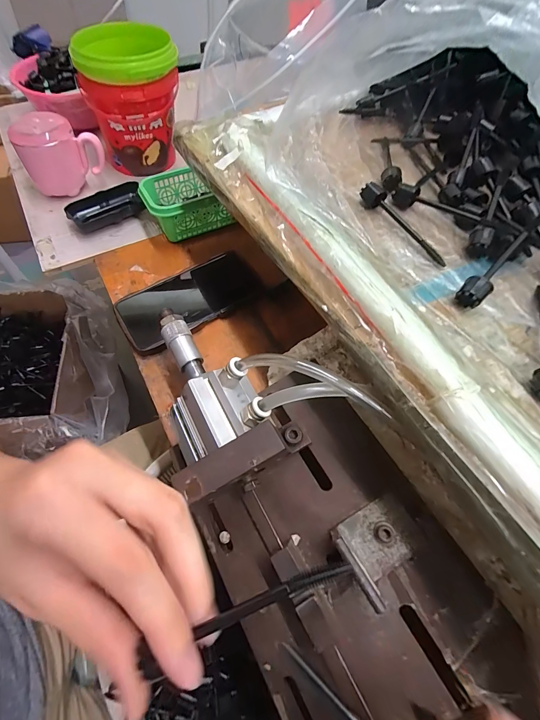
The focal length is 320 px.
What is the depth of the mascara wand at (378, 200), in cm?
23.7
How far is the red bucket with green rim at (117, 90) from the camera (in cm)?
47.5
